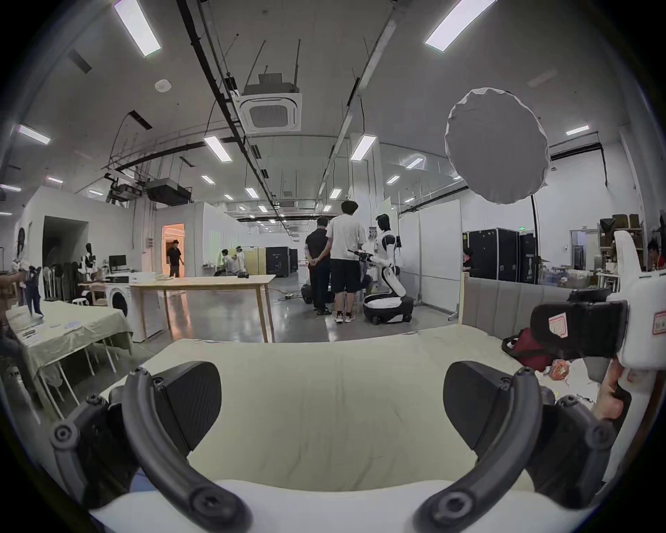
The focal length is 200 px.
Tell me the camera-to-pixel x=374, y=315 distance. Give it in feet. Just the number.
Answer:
8.5
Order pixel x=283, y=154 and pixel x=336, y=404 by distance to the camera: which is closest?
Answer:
pixel x=336, y=404
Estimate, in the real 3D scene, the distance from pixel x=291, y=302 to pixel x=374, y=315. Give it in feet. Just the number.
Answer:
6.8
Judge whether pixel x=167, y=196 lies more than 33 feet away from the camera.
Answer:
no
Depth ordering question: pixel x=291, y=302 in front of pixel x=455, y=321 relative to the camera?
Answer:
no
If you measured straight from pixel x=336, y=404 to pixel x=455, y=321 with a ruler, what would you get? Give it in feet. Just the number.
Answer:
8.4
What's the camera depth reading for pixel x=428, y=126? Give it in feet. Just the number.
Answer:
15.6
